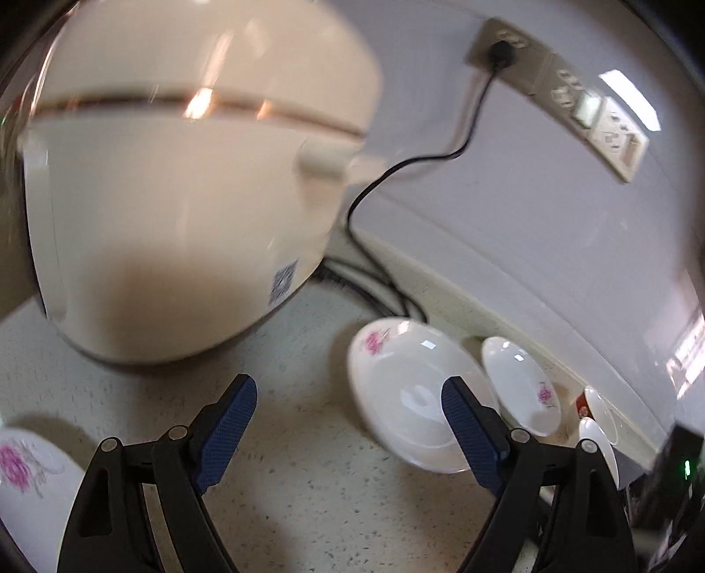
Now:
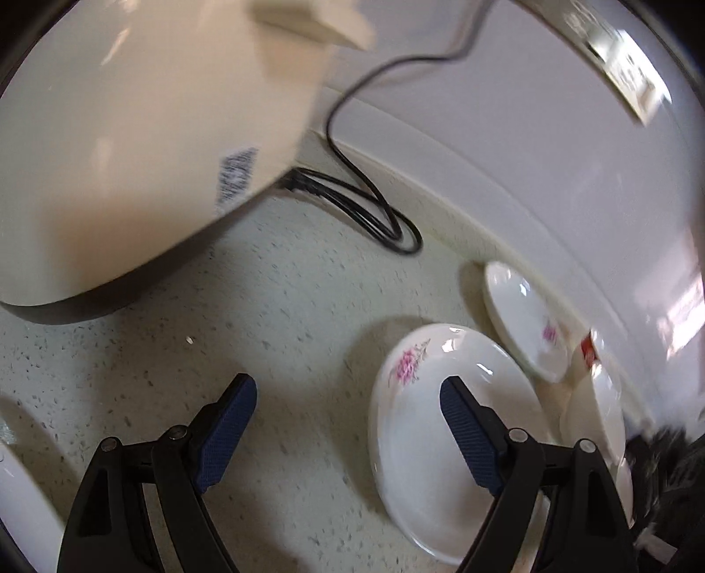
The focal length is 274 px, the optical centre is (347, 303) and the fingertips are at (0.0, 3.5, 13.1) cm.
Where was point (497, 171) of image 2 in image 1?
[495, 253]
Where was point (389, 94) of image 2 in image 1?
[398, 187]
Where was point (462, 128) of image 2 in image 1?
[462, 216]
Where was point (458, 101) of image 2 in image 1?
[458, 191]
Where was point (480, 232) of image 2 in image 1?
[481, 310]
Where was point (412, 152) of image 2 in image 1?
[419, 241]
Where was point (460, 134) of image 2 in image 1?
[461, 221]
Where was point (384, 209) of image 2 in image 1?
[394, 293]
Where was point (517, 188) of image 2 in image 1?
[513, 267]
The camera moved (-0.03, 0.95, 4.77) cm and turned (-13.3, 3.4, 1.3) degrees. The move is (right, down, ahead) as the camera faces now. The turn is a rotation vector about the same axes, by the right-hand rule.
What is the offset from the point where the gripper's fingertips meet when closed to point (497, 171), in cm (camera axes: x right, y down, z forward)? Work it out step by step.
Same point in image 1: (495, 253)
Lens distortion: too large to triangulate
Estimated depth ≈ 23.4 cm
Right of the camera ≈ 15.9 cm
Down from the camera ≈ -14.1 cm
Offset = (right, down, depth) - fingertips = (15.9, -14.1, 23.4) - (0.0, 3.5, 13.1) = (15.9, -17.6, 10.3) cm
If I closed now, would that point be between the fingertips? no
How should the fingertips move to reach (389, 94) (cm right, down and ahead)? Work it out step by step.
Same point in image 1: (398, 187)
Lens distortion: too large to triangulate
Estimated depth ≈ 21.2 cm
Right of the camera ≈ 4.2 cm
Down from the camera ≈ -20.9 cm
Offset = (right, down, depth) - fingertips = (4.2, -20.9, 21.2) - (0.0, 3.5, 13.1) = (4.2, -24.4, 8.1) cm
If I closed now, would that point be between the fingertips? no
